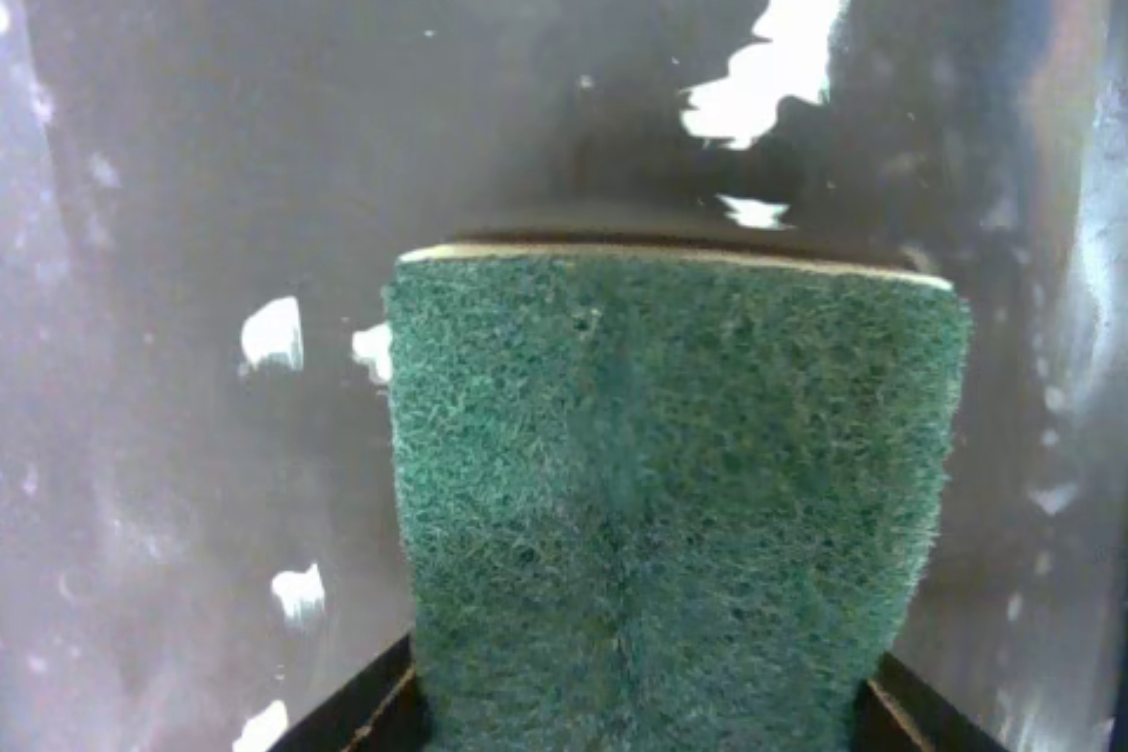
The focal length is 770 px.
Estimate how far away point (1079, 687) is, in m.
0.107
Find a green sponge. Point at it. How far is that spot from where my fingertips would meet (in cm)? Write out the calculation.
Where the fingertips would meet: at (633, 662), depth: about 9.5 cm
Green sponge: at (675, 407), depth: about 7.2 cm
Ahead = object depth - fingertip depth = 7.2 - 9.5 = -2.3 cm
Right of the fingertips: about 0.4 cm
Down from the fingertips: about -3.2 cm
Straight-line distance = sqrt(ahead^2 + right^2 + down^2) = sqrt((-2.3)^2 + 0.4^2 + (-3.2)^2) = 4.0 cm
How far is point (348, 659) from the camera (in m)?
0.113
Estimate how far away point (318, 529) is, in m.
0.109
